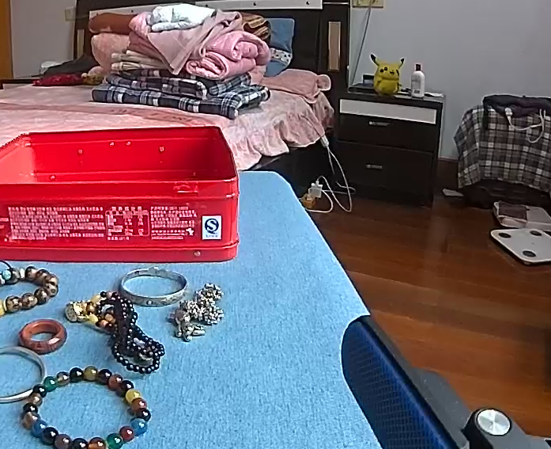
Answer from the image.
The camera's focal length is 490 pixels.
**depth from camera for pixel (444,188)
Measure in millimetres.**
2381

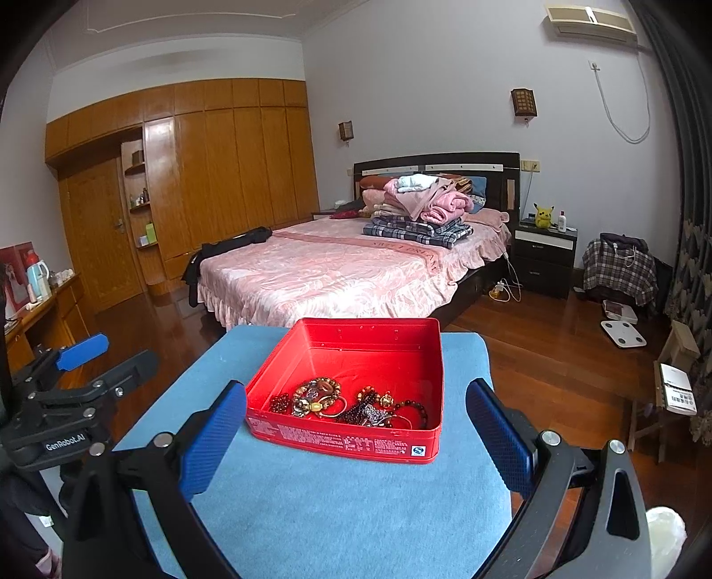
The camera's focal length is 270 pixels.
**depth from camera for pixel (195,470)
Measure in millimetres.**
62

